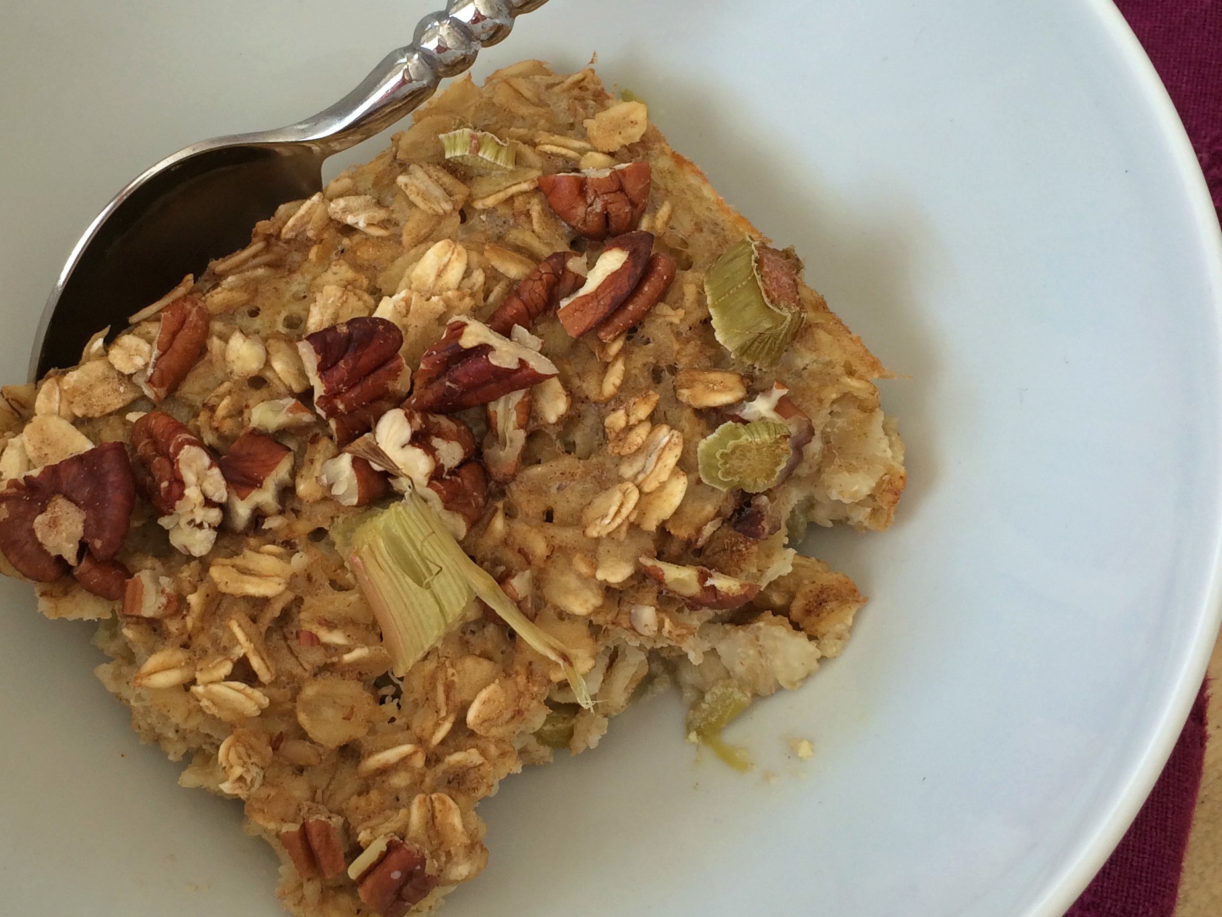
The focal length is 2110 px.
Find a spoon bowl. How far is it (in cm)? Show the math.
Position in the image: (167, 235)
Edge pixels: (31, 361), (293, 147)
Apparent size = sqrt((293 - 31)**2 + (361 - 147)**2) = 338 px
Real size ~ 5.7 cm
Distance from the camera = focal length * real size / apparent size = 2110 * 5.7 / 338 = 35.6 cm
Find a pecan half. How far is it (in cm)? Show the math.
Position in the image: (475, 369)
Edge pixels: (413, 381), (544, 354)
Apparent size = sqrt((544 - 413)**2 + (381 - 354)**2) = 134 px
Real size ~ 2.0 cm
Distance from the camera = focal length * real size / apparent size = 2110 * 2.0 / 134 = 31.5 cm
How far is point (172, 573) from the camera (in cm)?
32.9
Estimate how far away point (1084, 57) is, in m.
0.323
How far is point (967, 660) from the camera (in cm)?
32.5
